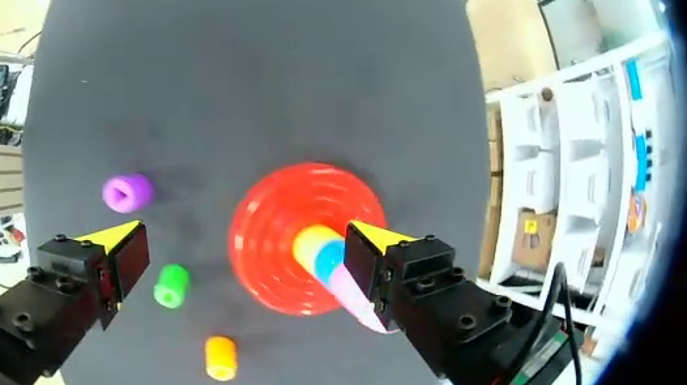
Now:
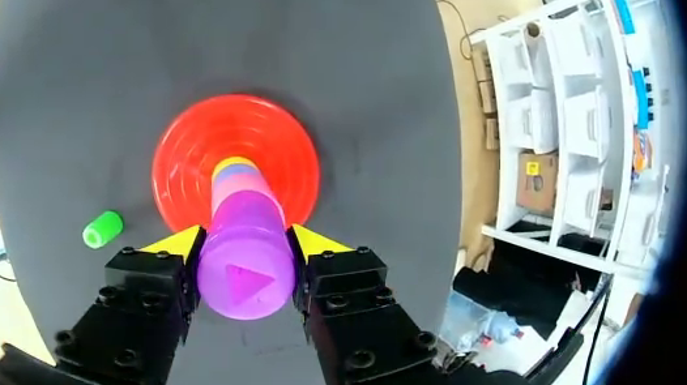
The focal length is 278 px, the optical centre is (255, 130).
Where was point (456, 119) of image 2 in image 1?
[488, 188]
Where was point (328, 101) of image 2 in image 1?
[395, 172]
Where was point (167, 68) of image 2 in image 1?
[254, 127]
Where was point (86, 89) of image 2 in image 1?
[158, 134]
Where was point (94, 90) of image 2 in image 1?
[168, 137]
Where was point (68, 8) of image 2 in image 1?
[138, 36]
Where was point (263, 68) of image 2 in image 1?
[345, 138]
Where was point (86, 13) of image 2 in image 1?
[161, 47]
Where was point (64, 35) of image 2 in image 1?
[132, 67]
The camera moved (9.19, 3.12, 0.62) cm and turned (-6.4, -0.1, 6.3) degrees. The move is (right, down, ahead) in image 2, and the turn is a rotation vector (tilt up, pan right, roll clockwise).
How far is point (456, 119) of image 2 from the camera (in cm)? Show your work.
Same point in image 1: (488, 188)
Lens distortion: too large to triangulate
Estimated depth: about 31.2 cm
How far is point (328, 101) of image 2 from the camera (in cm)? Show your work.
Same point in image 1: (395, 172)
Lens distortion: too large to triangulate
Estimated depth: about 29.7 cm
